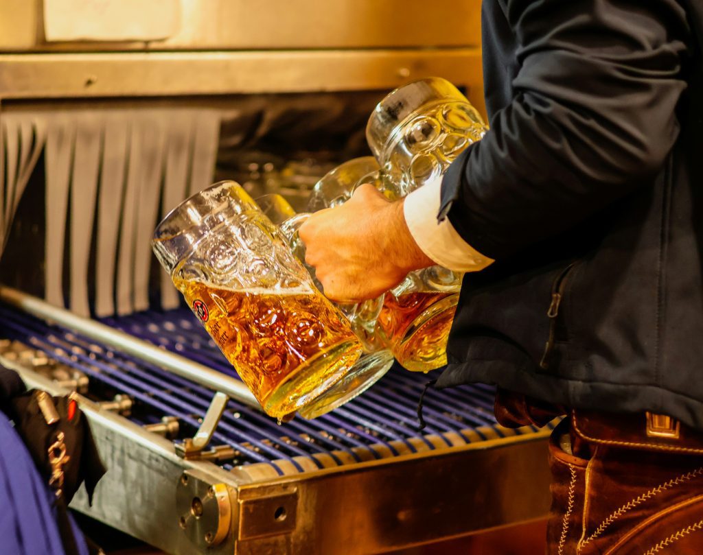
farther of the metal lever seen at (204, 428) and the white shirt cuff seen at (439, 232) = metal lever
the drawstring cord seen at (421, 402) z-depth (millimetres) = 1472
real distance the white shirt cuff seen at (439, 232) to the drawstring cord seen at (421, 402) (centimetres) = 24
